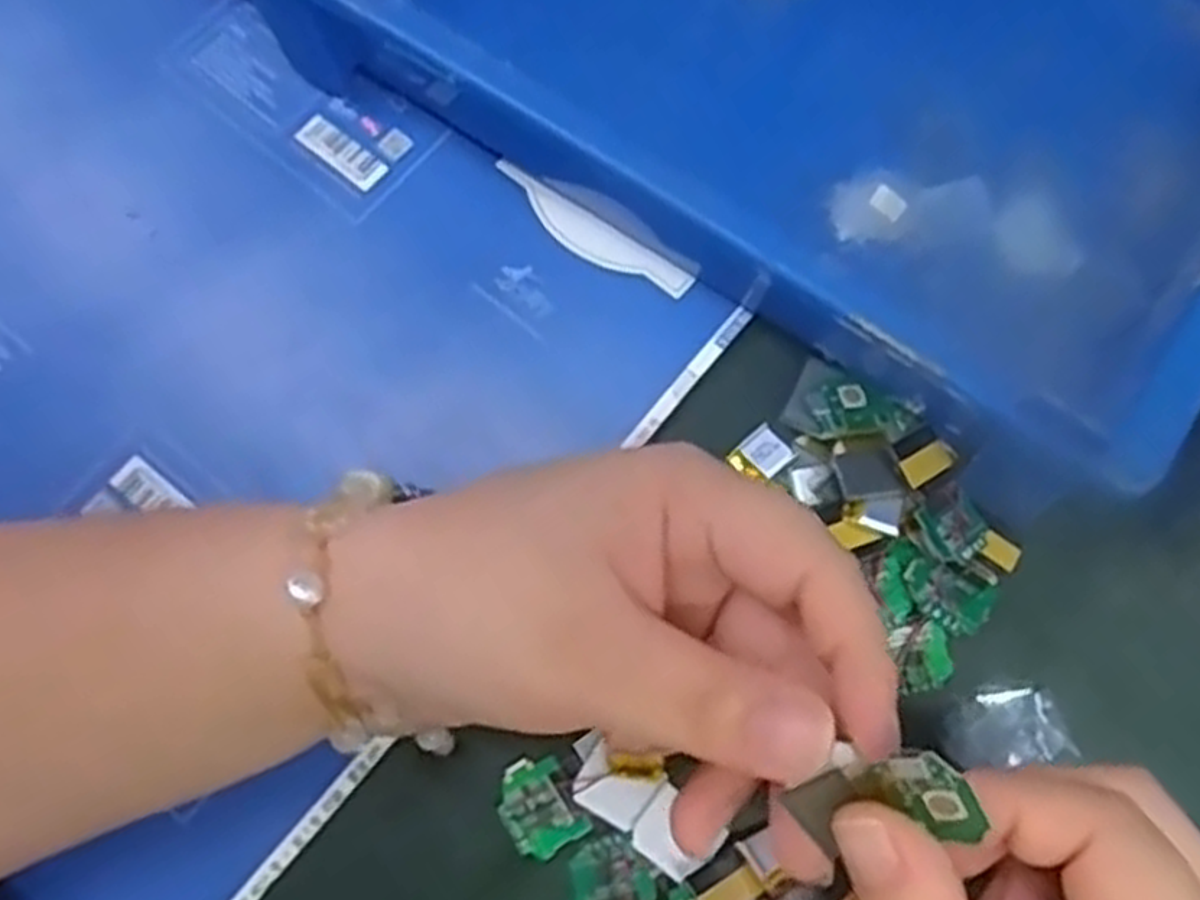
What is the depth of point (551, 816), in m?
0.296
